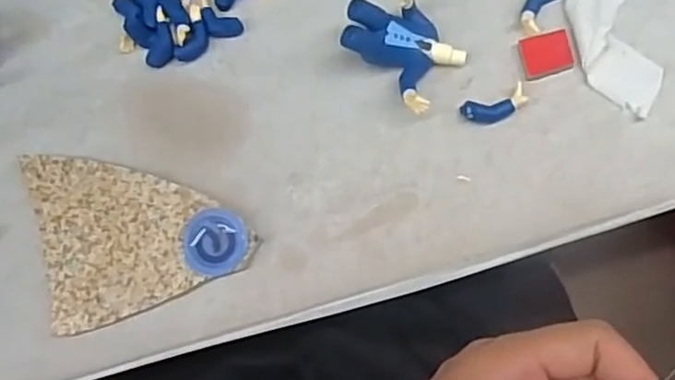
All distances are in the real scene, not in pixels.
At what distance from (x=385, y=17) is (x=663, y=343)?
840 mm

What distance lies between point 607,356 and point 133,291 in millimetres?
200

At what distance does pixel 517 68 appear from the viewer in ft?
0.990

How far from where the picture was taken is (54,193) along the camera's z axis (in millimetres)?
306

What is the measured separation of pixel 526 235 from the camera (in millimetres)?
290

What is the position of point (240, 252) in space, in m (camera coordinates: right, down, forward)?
(-0.044, 0.028, 0.291)

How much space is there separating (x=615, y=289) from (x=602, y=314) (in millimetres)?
41

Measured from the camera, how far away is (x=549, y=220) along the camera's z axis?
0.289 metres

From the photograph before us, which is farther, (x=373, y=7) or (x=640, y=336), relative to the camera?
(x=640, y=336)

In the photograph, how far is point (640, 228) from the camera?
92.4cm

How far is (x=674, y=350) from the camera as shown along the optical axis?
93.5 cm

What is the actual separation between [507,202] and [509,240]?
0.056 feet

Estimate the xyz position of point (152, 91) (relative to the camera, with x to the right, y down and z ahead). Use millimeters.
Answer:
(-90, -48, 315)

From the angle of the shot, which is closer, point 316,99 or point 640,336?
point 316,99

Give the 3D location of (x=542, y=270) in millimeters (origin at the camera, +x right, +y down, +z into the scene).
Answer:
(141, 56, 447)

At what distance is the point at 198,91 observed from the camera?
0.314m

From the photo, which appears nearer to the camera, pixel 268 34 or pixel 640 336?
pixel 268 34

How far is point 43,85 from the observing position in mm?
321

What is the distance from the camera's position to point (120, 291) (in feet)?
0.970

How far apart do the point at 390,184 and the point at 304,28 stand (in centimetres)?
8.7

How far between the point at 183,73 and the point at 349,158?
92mm
